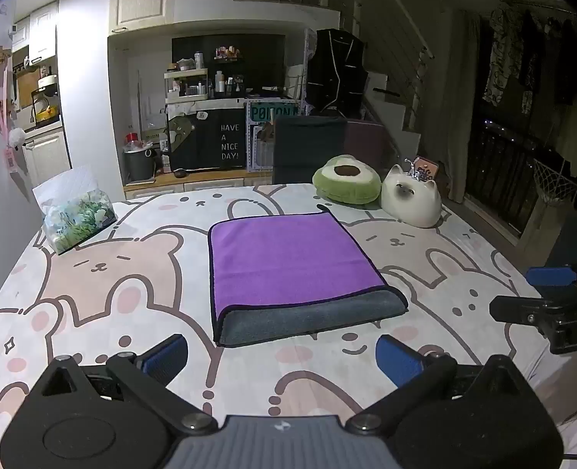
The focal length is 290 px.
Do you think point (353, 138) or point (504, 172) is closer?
point (353, 138)

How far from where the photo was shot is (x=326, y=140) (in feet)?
4.605

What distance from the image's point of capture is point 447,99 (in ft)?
8.508

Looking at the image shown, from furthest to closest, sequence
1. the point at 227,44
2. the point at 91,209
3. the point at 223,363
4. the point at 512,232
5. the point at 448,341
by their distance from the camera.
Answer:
the point at 512,232, the point at 227,44, the point at 91,209, the point at 448,341, the point at 223,363

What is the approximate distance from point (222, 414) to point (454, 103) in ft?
11.119

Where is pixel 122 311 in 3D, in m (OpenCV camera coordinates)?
(-0.259, 0.114, 0.381)

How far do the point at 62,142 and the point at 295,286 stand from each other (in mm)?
2300

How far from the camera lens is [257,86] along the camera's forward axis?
7.446ft

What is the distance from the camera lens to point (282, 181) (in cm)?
146.2

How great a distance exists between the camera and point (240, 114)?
2.061 meters

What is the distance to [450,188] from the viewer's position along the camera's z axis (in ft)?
9.183

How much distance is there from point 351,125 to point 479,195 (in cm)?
179.4

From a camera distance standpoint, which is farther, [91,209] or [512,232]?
[512,232]

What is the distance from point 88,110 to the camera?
1605 mm

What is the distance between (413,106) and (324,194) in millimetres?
2141

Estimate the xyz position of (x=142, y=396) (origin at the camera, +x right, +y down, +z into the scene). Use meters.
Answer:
(-0.040, 0.043, 0.062)

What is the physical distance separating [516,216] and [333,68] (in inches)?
85.49

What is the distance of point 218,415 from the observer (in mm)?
268

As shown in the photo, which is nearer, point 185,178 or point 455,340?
point 455,340

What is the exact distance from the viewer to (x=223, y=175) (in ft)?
7.337

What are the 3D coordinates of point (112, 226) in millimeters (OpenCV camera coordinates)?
(-416, -30, 593)

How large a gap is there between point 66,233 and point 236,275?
1.316 feet

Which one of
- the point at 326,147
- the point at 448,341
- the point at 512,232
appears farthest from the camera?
the point at 512,232
